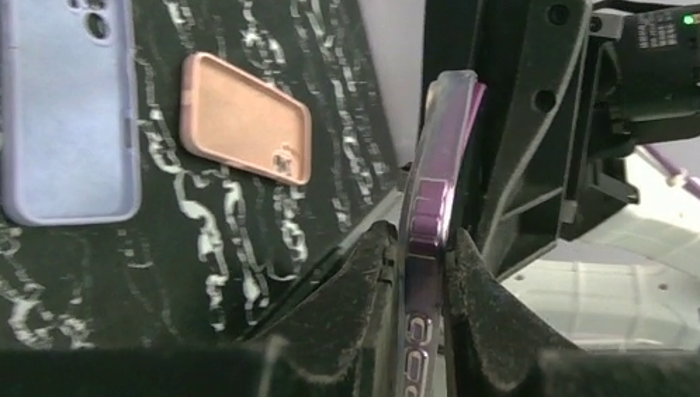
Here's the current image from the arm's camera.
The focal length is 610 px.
> Checking: how far is the point at (215,59) from my camera right now?
A) 127 mm
B) 301 mm
C) 196 mm
D) 463 mm
D
> Checking: how far is the point at (527,0) from my camera right now?
A) 220 mm
B) 106 mm
C) 74 mm
D) 153 mm
A
> Checking: how far is the point at (374,79) from my camera right now?
A) 1549 mm
B) 175 mm
C) 362 mm
D) 748 mm
D
> Checking: how far is the point at (589,202) from my camera right now?
A) 166 mm
B) 38 mm
C) 349 mm
D) 79 mm
C
> Checking: how far is the point at (353,218) from my camera right now?
A) 963 mm
B) 667 mm
B
> Checking: how far is the point at (196,26) from my camera right now?
A) 231 mm
B) 463 mm
C) 115 mm
B
